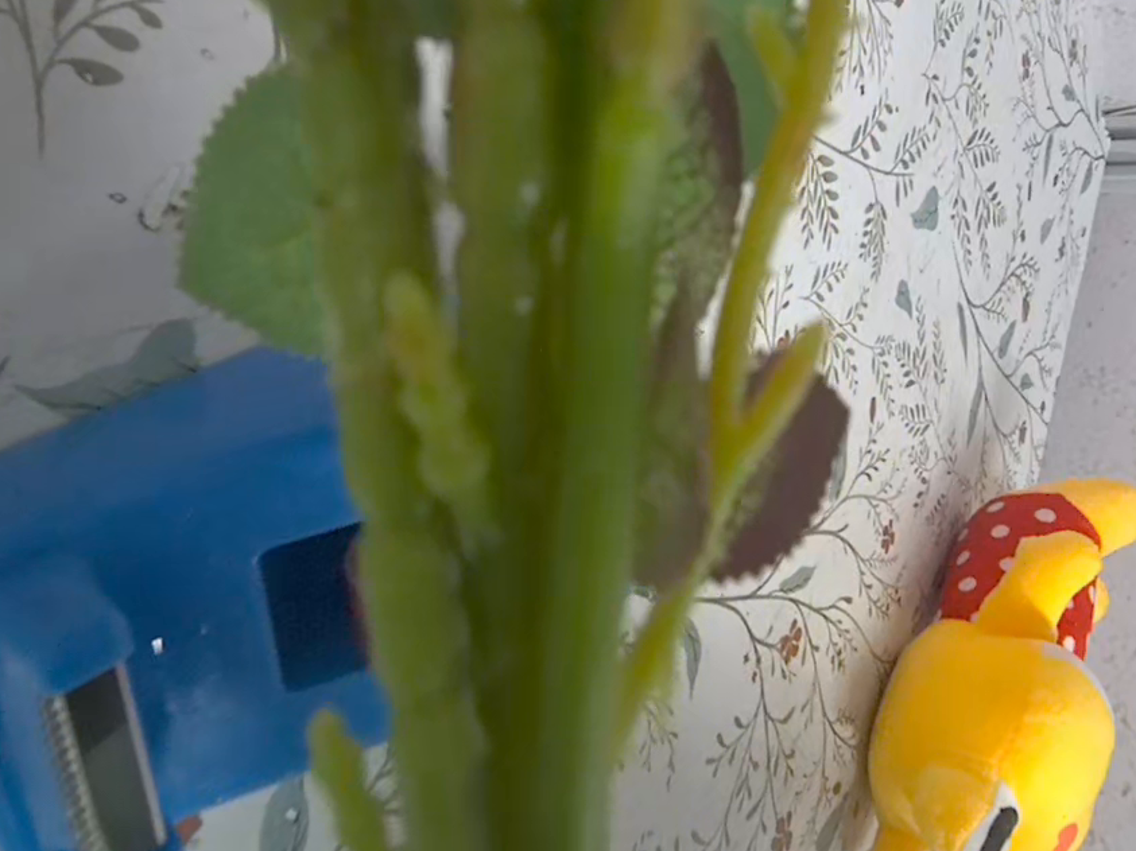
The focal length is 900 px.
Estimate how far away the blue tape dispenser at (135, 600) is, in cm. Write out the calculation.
Actual size ≈ 5.3 cm
Opposite edges: (64, 427), (219, 802)
Size in the image = sqrt((219 - 64)^2 + (802 - 427)^2) = 406 px
Distance from the camera = focal length * actual size / size in the image = 900 * 5.3 / 406 = 11.7 cm
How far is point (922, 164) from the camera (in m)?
0.37
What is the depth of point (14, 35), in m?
0.12
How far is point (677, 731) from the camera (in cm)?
26.6
